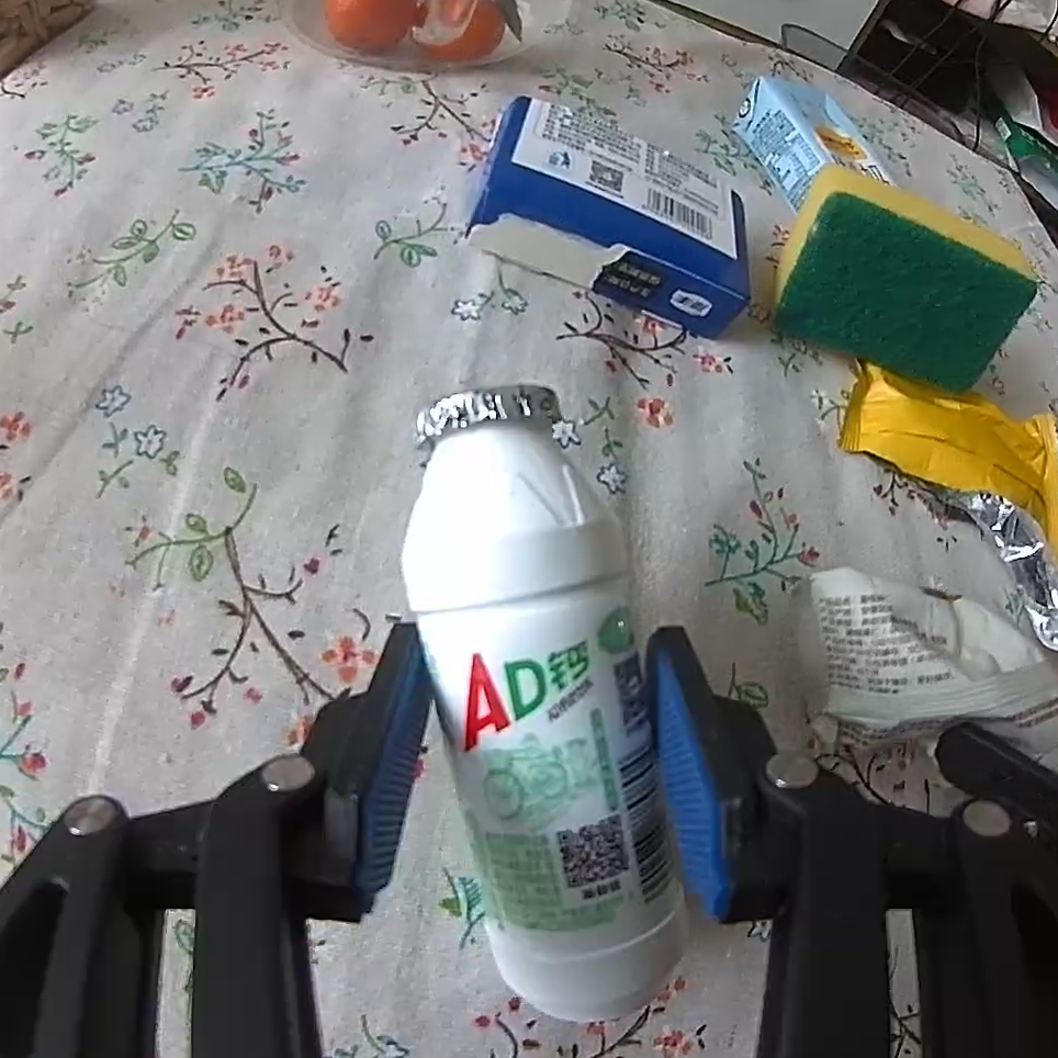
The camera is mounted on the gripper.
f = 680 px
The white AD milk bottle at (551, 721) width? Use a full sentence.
The true width of the white AD milk bottle at (551, 721) is 33 millimetres.
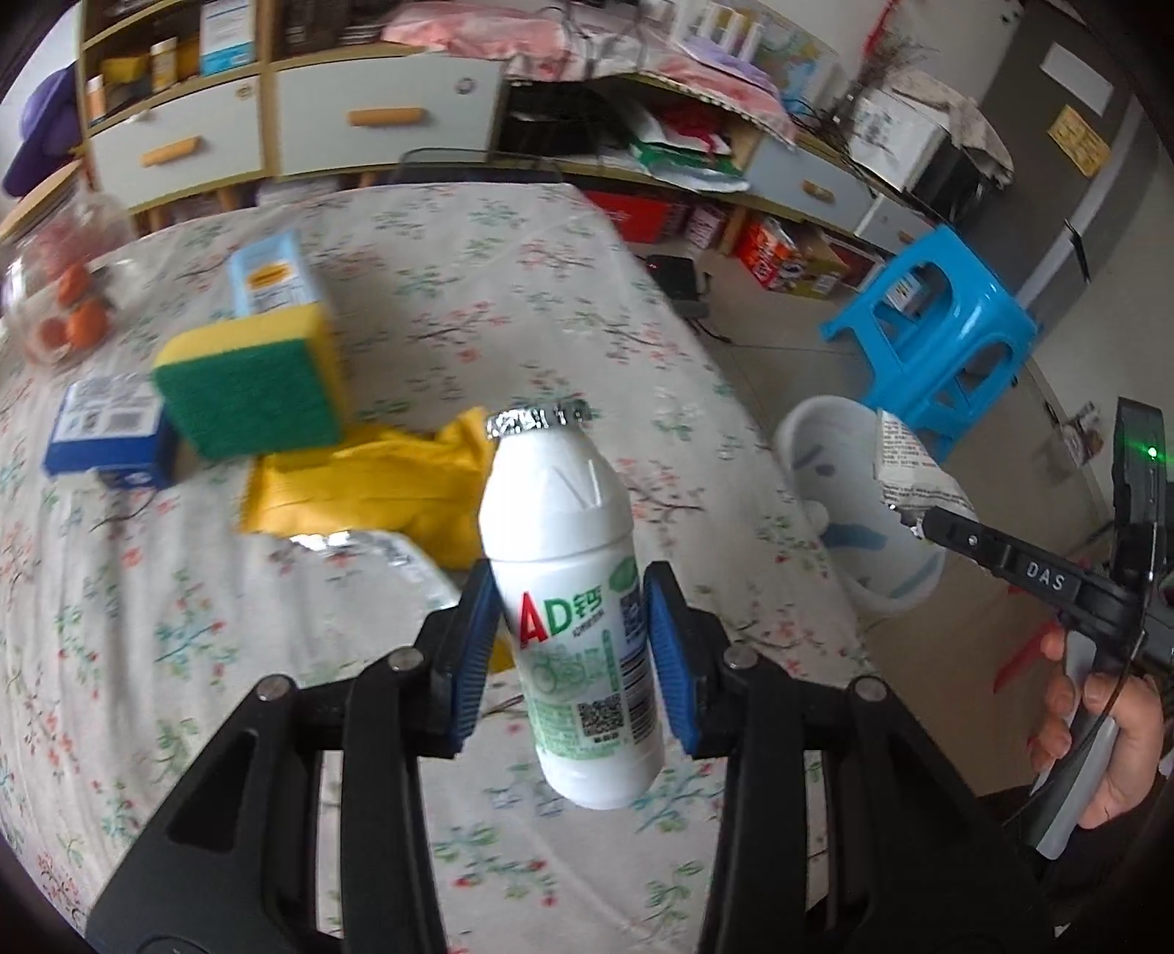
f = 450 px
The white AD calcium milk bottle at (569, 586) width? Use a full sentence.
The true width of the white AD calcium milk bottle at (569, 586) is 33 millimetres.
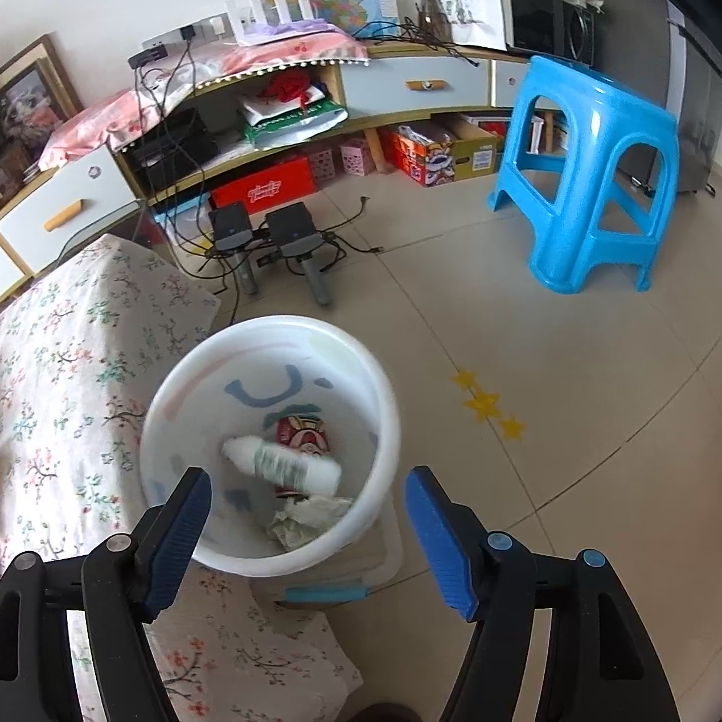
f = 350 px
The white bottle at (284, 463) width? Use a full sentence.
The true width of the white bottle at (284, 463) is 36 millimetres.
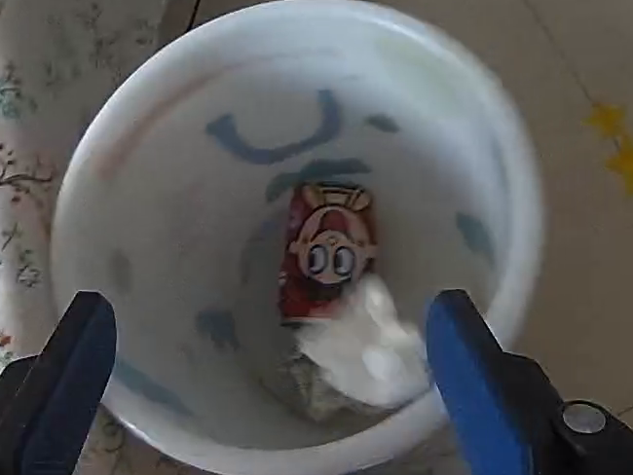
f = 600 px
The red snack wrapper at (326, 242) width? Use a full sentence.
The true width of the red snack wrapper at (326, 242) is 54 millimetres.
